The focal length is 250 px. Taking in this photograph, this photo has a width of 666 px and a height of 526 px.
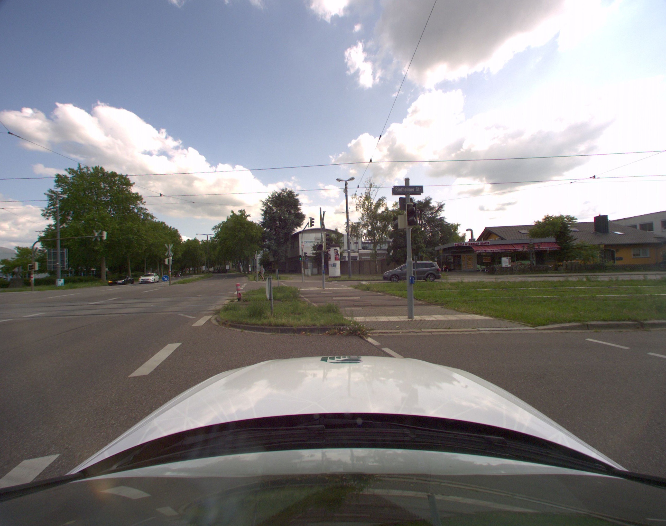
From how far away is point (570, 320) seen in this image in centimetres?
544

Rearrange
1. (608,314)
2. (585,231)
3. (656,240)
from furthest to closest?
1. (585,231)
2. (656,240)
3. (608,314)

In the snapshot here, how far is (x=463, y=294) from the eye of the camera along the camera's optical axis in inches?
442

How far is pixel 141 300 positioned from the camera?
43.5 feet

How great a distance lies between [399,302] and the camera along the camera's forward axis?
30.9ft

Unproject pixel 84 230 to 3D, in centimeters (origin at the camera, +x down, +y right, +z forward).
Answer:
(-431, -3552, 3503)

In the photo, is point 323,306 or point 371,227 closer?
point 323,306

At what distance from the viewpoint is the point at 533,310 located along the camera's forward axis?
6.51 metres

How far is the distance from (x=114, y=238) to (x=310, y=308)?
146ft

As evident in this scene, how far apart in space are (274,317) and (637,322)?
798cm

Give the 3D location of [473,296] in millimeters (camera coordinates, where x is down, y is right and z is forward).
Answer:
(1453, 5731, 10534)

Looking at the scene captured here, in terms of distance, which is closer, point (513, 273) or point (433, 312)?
point (433, 312)

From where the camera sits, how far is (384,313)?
7188 mm

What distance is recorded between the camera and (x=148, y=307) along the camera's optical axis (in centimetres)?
1052

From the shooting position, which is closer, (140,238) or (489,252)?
(489,252)

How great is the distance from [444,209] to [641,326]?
2405 inches

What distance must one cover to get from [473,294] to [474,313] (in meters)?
4.83

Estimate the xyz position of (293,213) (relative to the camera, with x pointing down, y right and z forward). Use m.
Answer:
(-10.00, -9.22, 52.12)

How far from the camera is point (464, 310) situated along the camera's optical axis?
725 centimetres

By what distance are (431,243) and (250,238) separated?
43.9 meters

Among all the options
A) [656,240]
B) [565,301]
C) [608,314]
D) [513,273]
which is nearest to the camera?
[608,314]

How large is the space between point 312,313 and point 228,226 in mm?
45937

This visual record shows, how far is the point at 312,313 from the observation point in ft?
22.1
